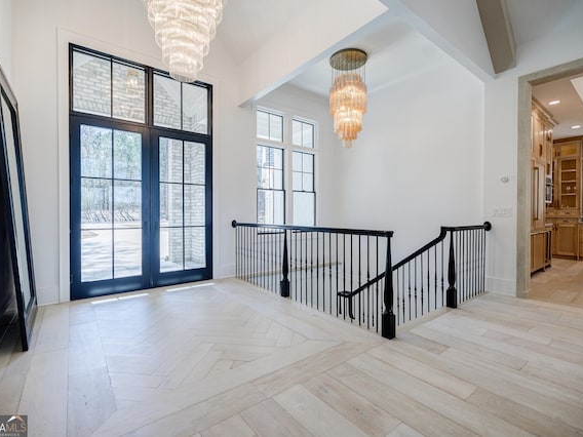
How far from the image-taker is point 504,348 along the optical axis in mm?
2354

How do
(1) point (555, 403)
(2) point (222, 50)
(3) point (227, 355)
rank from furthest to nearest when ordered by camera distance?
(2) point (222, 50)
(3) point (227, 355)
(1) point (555, 403)

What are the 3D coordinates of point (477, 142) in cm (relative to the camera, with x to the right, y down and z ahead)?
(284, -117, 437)

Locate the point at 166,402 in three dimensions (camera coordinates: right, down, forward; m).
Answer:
(-0.73, 1.07, 1.66)

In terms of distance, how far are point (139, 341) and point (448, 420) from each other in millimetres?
2367

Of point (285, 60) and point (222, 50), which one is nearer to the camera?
point (285, 60)

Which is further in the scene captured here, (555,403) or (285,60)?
(285,60)

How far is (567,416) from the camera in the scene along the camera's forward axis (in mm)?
1559

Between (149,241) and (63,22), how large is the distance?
292cm

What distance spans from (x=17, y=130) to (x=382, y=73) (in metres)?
5.30

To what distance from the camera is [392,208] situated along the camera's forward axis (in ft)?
18.5

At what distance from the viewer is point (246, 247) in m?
4.99

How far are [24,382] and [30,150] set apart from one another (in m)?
2.69

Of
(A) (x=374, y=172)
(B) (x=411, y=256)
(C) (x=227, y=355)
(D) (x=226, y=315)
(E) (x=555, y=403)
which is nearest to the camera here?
(E) (x=555, y=403)

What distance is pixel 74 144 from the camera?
11.8 ft

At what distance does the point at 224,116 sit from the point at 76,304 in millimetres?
3433

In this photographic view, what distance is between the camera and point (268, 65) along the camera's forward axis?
14.1ft

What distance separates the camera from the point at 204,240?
4.69m

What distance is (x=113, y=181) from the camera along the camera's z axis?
3867 mm

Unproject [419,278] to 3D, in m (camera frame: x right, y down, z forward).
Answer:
(2.35, 1.10, 5.26)

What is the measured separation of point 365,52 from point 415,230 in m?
3.13

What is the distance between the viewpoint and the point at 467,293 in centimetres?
382

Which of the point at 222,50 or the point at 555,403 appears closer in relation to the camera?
the point at 555,403
